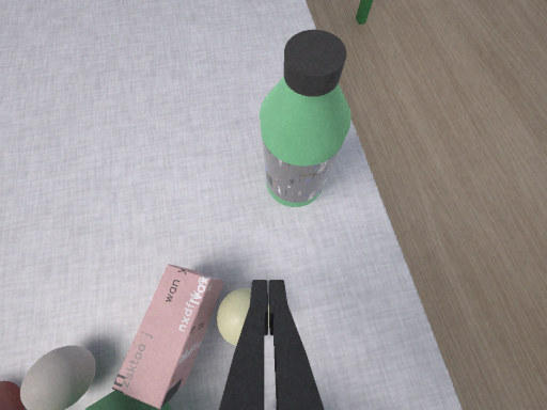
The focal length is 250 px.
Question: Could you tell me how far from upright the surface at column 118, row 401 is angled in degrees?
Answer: 0°

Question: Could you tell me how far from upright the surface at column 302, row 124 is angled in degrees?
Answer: 30°

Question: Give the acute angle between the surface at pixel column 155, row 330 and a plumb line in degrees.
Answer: 90°

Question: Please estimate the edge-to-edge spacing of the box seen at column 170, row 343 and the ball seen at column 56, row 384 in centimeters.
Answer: 3 centimetres

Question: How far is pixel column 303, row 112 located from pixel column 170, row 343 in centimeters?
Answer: 17 centimetres

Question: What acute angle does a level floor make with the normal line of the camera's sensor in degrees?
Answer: 71°

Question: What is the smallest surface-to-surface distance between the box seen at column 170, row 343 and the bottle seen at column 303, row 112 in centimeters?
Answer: 9 centimetres

